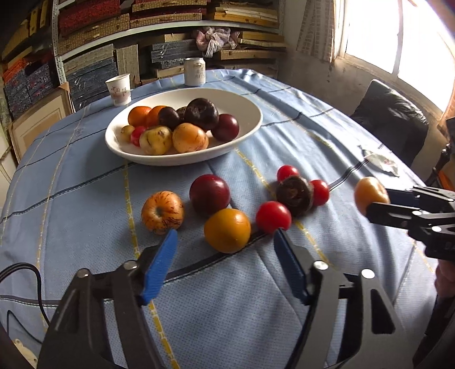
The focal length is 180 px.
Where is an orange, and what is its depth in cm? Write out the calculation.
Location: (228, 228)
Edge pixels: (212, 247), (245, 214)
Size in the image = √((245 − 212)² + (247 − 214)²) = 47 px
Physical size ≈ 3.6 cm
Distance = focal length × physical size ÷ size in the image = 180 × 3.6 ÷ 47 = 13.8 cm
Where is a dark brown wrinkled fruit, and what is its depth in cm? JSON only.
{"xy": [294, 192], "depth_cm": 16.2}
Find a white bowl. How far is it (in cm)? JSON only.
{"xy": [229, 103], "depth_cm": 31.7}
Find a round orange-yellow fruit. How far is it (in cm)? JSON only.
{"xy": [138, 114], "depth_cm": 23.2}
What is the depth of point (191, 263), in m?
0.14
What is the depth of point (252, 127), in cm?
23.9
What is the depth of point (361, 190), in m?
0.12
